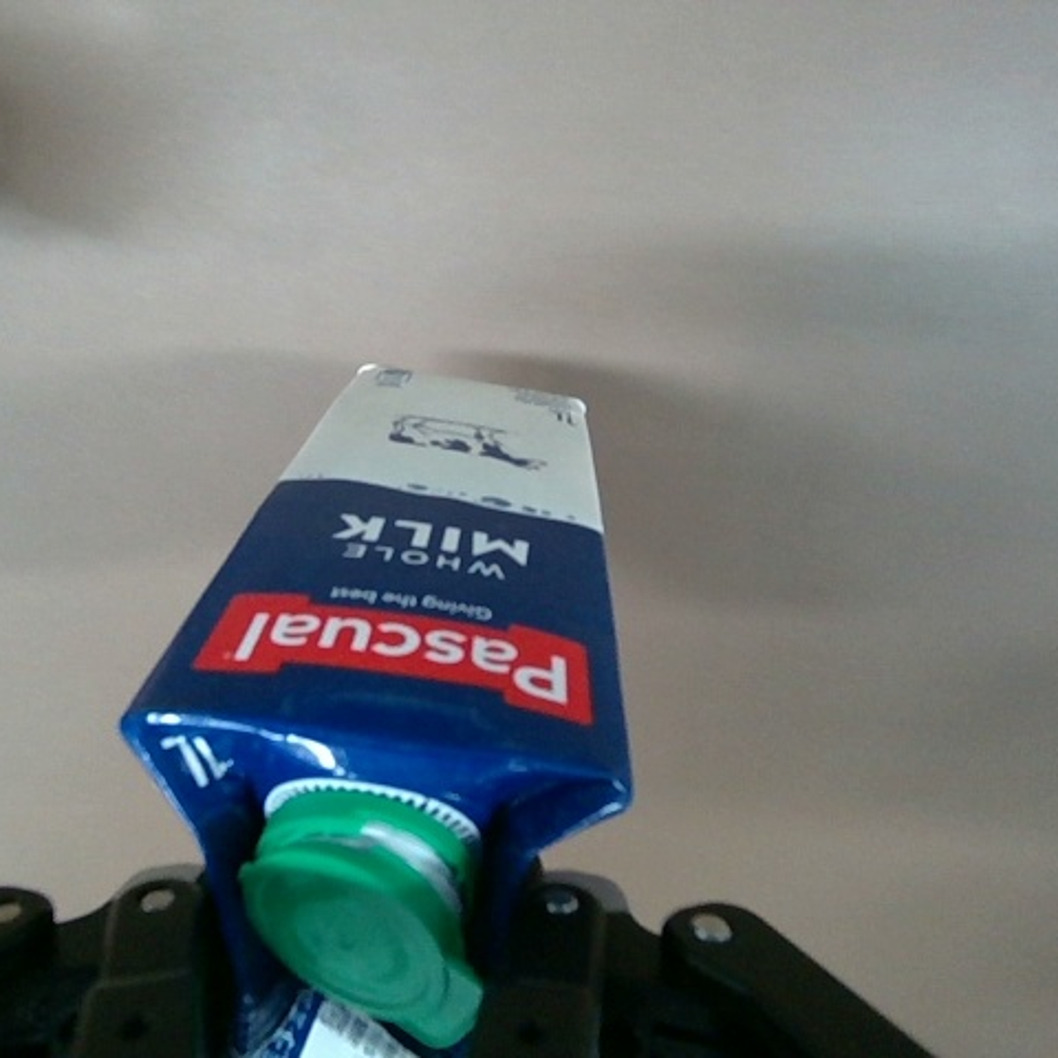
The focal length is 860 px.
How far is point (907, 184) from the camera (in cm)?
34.7
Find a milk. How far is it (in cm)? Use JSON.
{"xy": [441, 596], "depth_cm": 13.2}
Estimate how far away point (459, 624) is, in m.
0.126
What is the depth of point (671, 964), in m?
0.105
